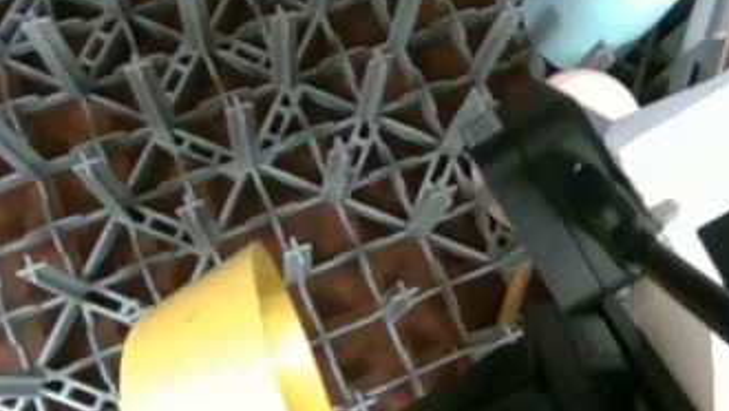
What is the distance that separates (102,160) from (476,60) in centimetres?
21.6

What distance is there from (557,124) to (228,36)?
1.120ft

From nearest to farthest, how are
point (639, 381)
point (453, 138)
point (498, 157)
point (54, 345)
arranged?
point (498, 157)
point (639, 381)
point (54, 345)
point (453, 138)

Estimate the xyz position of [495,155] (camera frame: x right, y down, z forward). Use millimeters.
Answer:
(24, -9, 132)

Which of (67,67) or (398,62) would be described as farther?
(398,62)

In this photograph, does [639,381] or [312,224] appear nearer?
[639,381]

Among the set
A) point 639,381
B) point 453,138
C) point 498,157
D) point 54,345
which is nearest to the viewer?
point 498,157

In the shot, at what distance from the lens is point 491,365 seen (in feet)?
0.579

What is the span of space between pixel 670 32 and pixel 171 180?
31.6cm

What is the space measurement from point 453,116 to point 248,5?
0.469ft

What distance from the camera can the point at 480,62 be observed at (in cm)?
42.8

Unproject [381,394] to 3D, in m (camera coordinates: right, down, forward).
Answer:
(0.010, 0.106, 0.400)

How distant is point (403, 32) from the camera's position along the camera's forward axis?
427 mm

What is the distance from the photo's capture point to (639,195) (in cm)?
13.7

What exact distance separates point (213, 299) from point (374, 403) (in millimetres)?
219

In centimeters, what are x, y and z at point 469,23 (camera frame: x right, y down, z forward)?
(6.7, -11.6, 45.8)

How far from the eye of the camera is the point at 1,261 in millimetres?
396

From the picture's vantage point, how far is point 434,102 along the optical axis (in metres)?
0.435

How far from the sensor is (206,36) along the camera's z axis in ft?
1.392

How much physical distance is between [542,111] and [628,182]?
0.068 feet

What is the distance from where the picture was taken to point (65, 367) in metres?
0.380

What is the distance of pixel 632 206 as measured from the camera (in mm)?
129

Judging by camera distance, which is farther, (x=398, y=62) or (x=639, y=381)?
(x=398, y=62)
